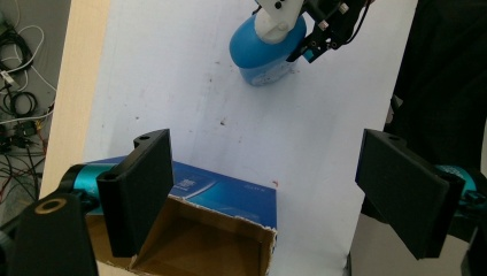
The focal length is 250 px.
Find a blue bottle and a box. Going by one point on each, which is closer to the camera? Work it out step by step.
Blue bottle: pixel (259, 58), depth ≈ 26.2 cm
Box: pixel (214, 232), depth ≈ 41.9 cm
Comparison: 26.2 < 41.9
Closer: blue bottle
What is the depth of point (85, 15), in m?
0.46
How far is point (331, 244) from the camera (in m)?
0.42
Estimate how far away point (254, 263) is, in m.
0.36
